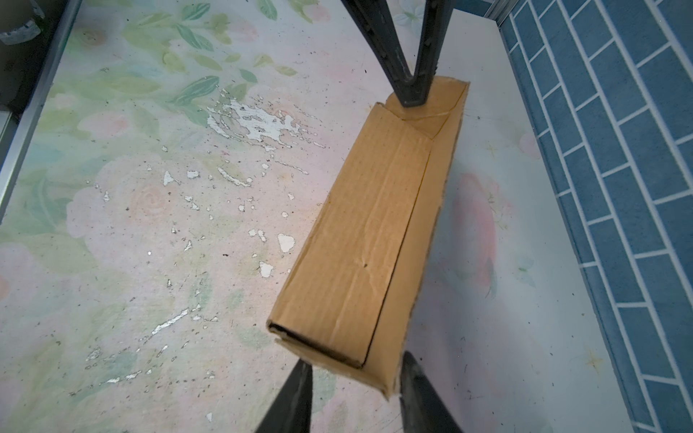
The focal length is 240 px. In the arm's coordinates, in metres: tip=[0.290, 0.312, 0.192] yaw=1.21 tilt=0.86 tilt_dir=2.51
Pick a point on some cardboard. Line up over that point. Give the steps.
Cardboard: at (340, 313)
Going straight down, the gripper lands at: (339, 360)
Error right in the image ~ 0.001 m
Error up in the image ~ 0.018 m
Image right, in the arm's axes = (cos(yaw), sin(yaw)) = (cos(1.21), sin(1.21)) = (0.353, 0.936)
Image up, in the arm's axes = (-sin(yaw), cos(yaw)) = (-0.936, 0.353)
Move = error right * image right + error up * image up = 0.001 * (0.353, 0.936) + 0.018 * (-0.936, 0.353) = (-0.016, 0.007) m
Goal = tip + move = (0.290, 0.312) + (-0.016, 0.007) = (0.274, 0.319) m
Distance to move = sqrt((-0.016)**2 + 0.007**2) = 0.017 m
Lined up already (within 0.02 m)? 0.017 < 0.02, so yes
